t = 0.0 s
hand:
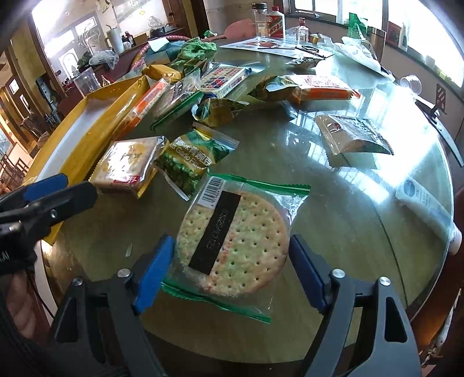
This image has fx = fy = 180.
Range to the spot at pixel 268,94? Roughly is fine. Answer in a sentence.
The spot at pixel 268,94 lies at roughly 19 cm from the camera.

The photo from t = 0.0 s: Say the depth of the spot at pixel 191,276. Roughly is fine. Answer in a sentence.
The depth at the spot at pixel 191,276 is 10 cm.

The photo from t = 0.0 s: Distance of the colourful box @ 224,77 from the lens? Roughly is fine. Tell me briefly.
The colourful box @ 224,77 is at a depth of 23 cm.

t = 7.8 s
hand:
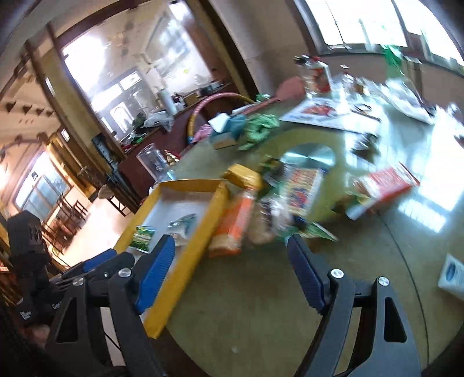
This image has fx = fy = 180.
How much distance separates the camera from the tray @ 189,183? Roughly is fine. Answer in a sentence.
The camera sees the tray @ 189,183 at a depth of 40 cm.

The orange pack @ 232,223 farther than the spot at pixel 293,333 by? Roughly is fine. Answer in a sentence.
Along the optical axis, the orange pack @ 232,223 is offset behind the spot at pixel 293,333 by 10 cm.

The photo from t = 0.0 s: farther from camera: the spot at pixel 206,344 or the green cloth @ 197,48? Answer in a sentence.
Comparing the green cloth @ 197,48 and the spot at pixel 206,344, the more distant object is the green cloth @ 197,48.

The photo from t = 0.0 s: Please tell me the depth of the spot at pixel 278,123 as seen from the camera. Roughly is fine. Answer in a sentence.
Seen from the camera, the spot at pixel 278,123 lies at a depth of 23 cm.

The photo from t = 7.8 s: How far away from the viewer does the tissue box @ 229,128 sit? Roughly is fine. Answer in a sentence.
The range from the camera to the tissue box @ 229,128 is 53 cm.

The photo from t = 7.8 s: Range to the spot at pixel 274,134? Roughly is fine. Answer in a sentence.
Measured from the camera, the spot at pixel 274,134 is 49 cm away.

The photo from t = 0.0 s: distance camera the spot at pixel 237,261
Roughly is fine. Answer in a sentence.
The distance from the camera to the spot at pixel 237,261 is 10 cm.

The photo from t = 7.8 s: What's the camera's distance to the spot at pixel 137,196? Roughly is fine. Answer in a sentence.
Measured from the camera, the spot at pixel 137,196 is 137 cm away.

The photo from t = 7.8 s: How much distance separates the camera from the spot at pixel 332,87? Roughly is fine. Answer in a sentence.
The depth at the spot at pixel 332,87 is 61 cm.

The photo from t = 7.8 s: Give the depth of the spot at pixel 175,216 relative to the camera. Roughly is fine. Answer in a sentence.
From the lens, the spot at pixel 175,216 is about 39 cm away.

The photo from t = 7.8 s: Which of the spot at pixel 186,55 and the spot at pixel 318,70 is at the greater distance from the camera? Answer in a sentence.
Between the spot at pixel 186,55 and the spot at pixel 318,70, the greater distance from the camera belongs to the spot at pixel 186,55.

